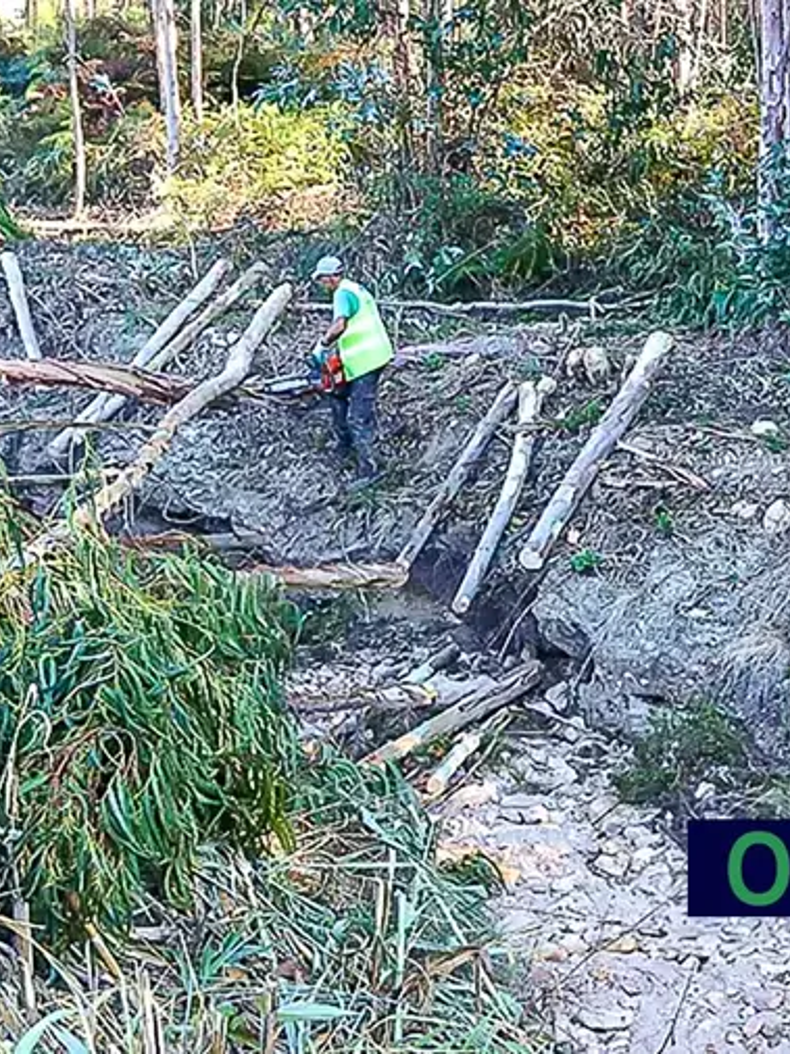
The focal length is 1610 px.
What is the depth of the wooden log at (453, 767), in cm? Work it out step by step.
Edge pixels: (475, 733), (426, 797)
Actual size ≈ 31.5 cm
Size in the image = sqrt((475 - 426)^2 + (797 - 733)^2) = 81 px
Depth = focal length * actual size / size in the image = 1610 * 31.5 / 81 = 626.1 cm
